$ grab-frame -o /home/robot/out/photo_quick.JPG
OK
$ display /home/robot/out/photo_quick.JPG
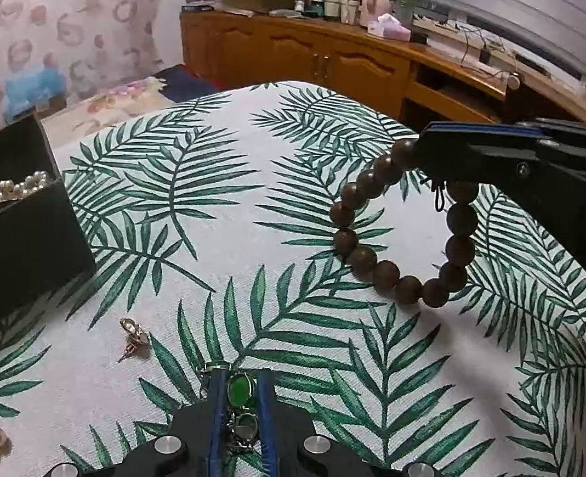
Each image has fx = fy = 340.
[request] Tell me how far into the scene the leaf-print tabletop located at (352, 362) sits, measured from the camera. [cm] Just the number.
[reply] 13.6
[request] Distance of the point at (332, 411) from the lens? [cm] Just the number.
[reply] 11.9
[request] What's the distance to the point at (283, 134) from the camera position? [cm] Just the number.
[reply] 27.3
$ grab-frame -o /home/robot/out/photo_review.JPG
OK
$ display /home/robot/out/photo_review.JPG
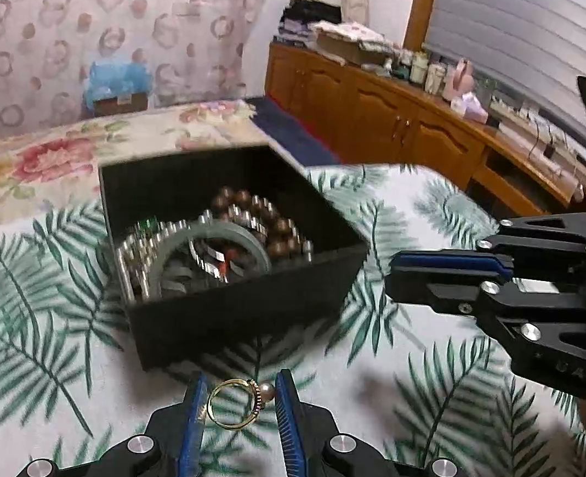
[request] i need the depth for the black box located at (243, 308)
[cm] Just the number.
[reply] 15.5
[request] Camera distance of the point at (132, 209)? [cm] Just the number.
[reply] 21.9
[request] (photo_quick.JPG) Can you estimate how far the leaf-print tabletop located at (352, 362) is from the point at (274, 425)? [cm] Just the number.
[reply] 6.2
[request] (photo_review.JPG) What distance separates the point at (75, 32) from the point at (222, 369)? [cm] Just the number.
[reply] 199.1
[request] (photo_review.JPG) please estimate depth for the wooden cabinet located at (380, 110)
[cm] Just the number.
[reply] 149.0
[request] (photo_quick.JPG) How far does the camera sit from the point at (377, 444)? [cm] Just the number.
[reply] 11.1
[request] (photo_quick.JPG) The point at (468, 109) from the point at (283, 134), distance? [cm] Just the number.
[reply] 99.8
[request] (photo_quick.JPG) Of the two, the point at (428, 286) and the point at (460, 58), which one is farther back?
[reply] point at (460, 58)
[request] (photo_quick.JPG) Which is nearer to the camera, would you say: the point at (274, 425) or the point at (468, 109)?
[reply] point at (274, 425)
